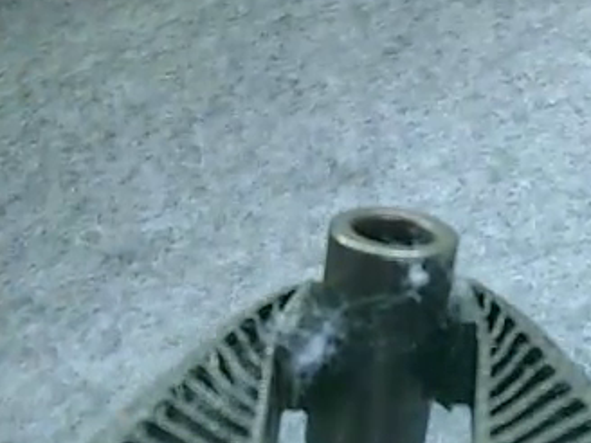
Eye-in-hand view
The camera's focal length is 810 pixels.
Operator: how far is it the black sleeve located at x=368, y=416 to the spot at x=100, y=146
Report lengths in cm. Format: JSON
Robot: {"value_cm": 20.3}
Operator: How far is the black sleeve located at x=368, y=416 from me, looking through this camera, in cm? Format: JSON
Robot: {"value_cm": 11.4}
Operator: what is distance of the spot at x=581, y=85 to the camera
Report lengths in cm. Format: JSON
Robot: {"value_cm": 24.2}
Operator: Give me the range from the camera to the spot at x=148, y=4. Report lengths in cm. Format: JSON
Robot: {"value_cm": 33.9}
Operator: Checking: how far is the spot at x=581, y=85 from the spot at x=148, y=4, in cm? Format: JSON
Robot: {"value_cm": 18.4}
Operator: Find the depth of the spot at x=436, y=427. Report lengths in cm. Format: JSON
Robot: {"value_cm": 19.6}
